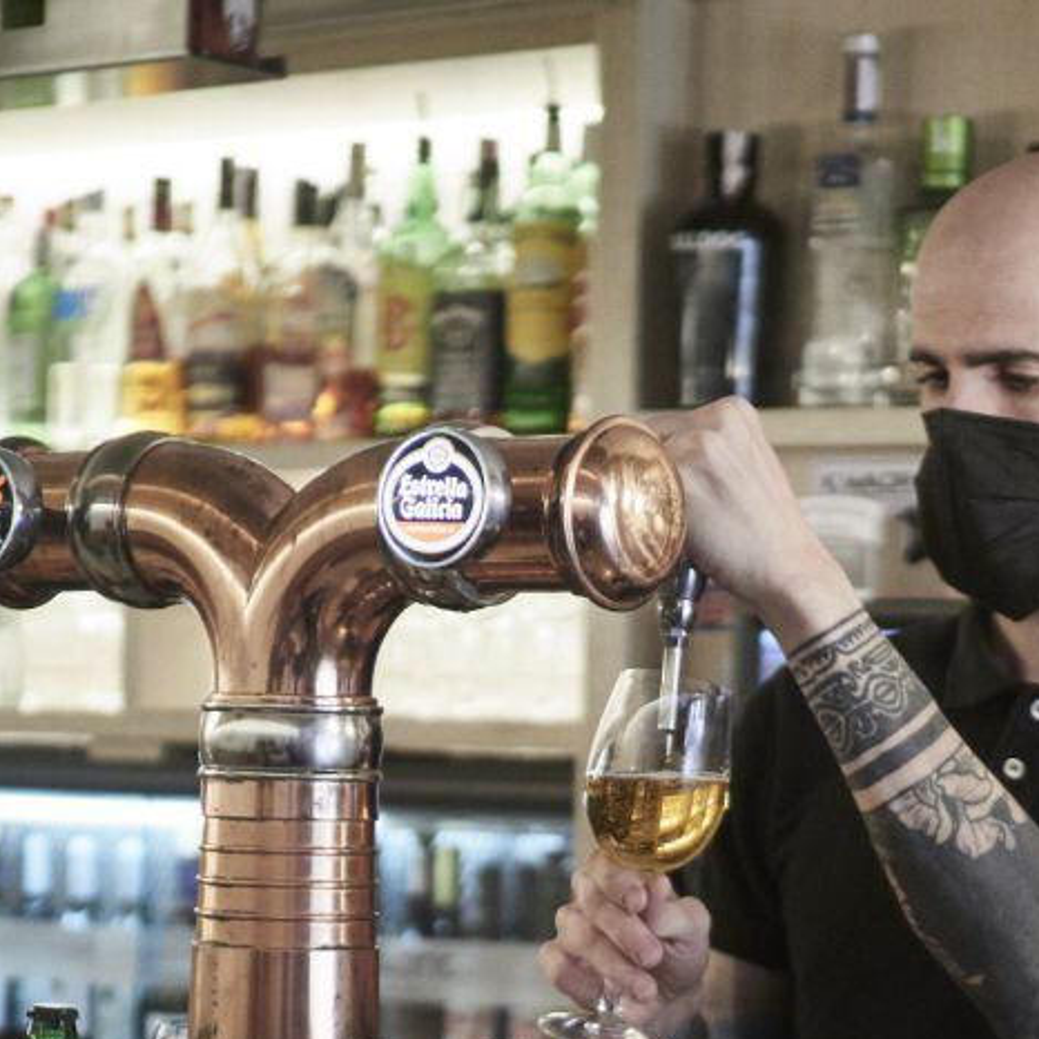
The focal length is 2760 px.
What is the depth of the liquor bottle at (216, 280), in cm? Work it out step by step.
Endpoints: (219, 162), (219, 434)
Real size: about 35.9 cm
Size in pixels = 434 - 162 = 272 px
Depth = focal length * real size / size in pixels = 2760 * 35.9 / 272 = 364.3 cm
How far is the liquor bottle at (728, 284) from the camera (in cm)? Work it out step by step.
Endpoints: (728, 128), (728, 396)
Real size: about 31.7 cm
Size in pixels = 396 - 128 = 268 px
Depth = focal length * real size / size in pixels = 2760 * 31.7 / 268 = 326.5 cm
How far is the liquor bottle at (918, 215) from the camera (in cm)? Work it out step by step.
Endpoints: (964, 115), (896, 399)
Real size: about 33.6 cm
Size in pixels = sqrt((964 - 896)^2 + (399 - 115)^2) = 292 px
Depth = focal length * real size / size in pixels = 2760 * 33.6 / 292 = 317.6 cm
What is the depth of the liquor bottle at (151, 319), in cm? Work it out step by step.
Endpoints: (154, 178), (154, 429)
Real size: about 34.0 cm
Size in pixels = 429 - 178 = 251 px
Depth = focal length * real size / size in pixels = 2760 * 34.0 / 251 = 373.9 cm
